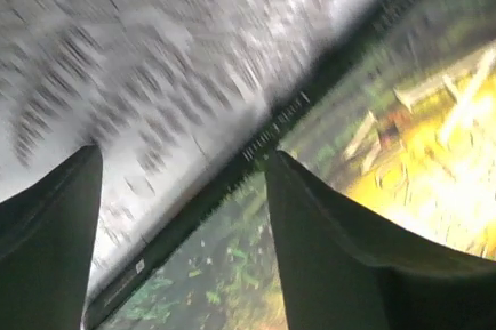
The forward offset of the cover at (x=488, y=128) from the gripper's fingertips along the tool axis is 3 cm.
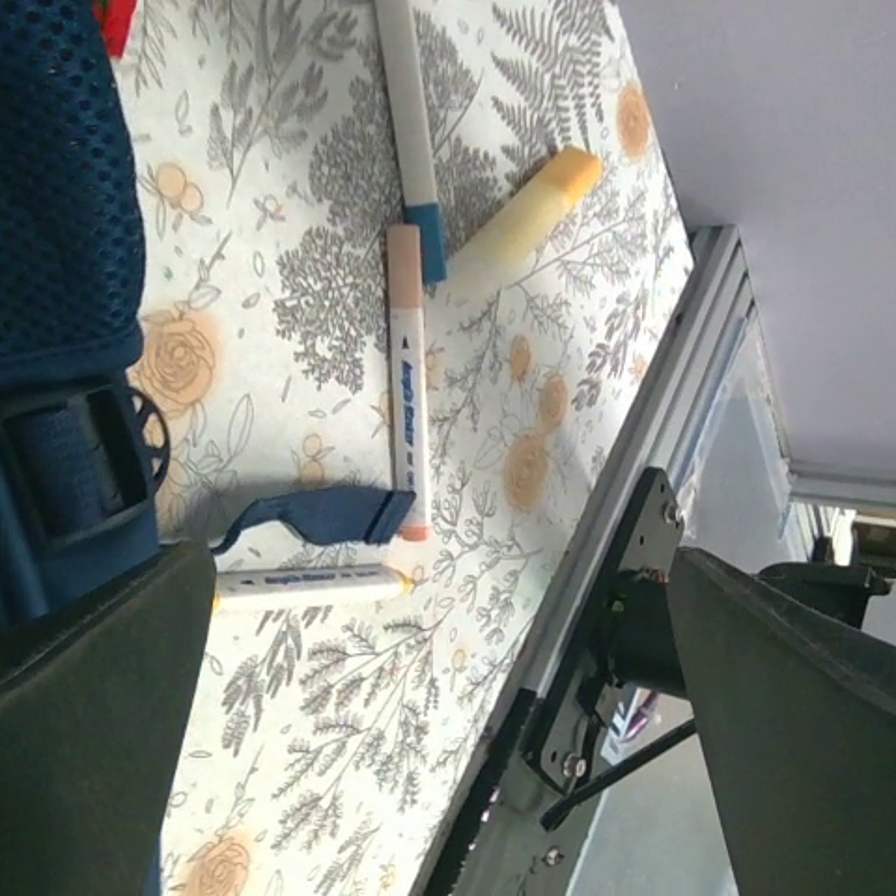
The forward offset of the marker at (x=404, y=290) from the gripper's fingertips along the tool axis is 17 cm.
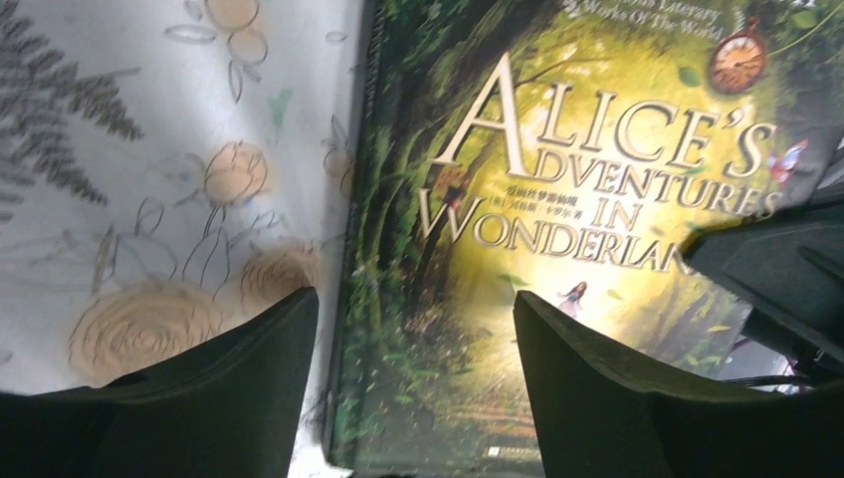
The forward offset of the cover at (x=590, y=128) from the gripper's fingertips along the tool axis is 3 cm.
